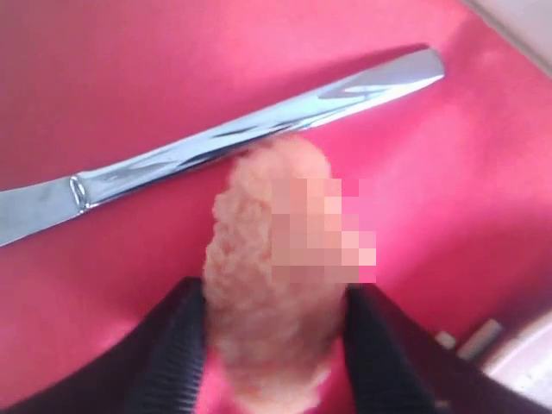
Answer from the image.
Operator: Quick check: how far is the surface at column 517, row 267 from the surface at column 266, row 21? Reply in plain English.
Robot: Taking depth into account, the surface at column 517, row 267 and the surface at column 266, row 21 are 100mm apart.
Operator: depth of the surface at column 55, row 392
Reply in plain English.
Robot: From the lens, the surface at column 55, row 392 is about 65mm away.
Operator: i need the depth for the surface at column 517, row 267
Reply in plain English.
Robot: From the viewpoint of this photo, the surface at column 517, row 267 is 121mm away.
